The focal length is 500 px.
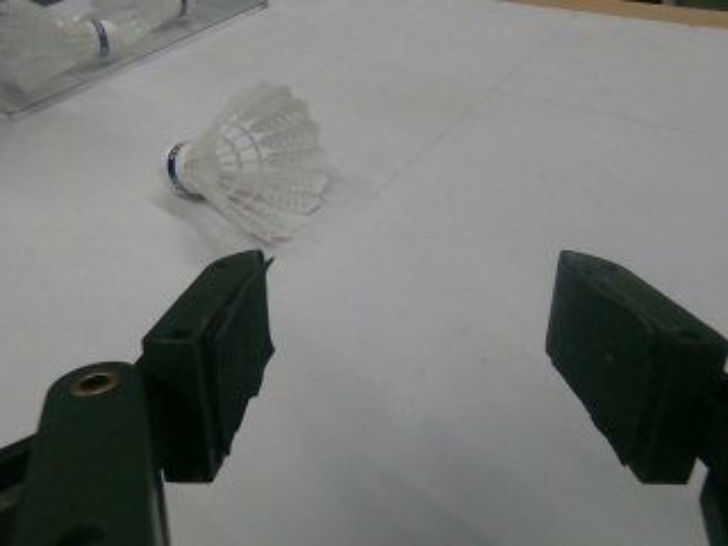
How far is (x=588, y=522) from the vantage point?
126 millimetres

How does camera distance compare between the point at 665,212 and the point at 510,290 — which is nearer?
the point at 510,290

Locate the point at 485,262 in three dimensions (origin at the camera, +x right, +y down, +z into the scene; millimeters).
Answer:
(48, -4, 196)

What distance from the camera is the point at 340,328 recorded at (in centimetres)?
18.0

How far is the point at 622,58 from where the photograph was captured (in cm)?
31.0

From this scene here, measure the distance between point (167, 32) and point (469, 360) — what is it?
0.386 meters

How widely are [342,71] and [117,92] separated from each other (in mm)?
159

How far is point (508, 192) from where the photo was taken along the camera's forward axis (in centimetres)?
22.6

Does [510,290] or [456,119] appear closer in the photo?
[510,290]

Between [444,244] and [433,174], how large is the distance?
51mm

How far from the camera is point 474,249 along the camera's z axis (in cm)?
20.2

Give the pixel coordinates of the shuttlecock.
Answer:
(255, 160)

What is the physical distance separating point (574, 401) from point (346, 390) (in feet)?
0.233

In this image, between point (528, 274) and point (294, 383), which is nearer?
point (294, 383)

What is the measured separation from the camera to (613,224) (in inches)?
8.05

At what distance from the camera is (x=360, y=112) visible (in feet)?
0.963

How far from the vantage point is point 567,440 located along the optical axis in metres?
0.142

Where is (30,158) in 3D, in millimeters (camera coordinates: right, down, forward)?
(-197, -68, 293)
